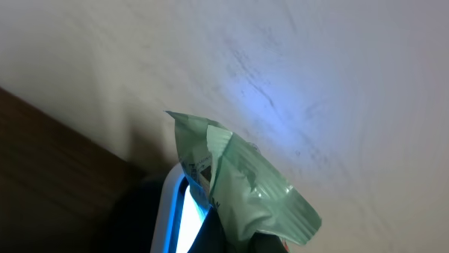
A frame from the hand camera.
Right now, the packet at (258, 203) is 2.3 centimeters from the gripper tips.
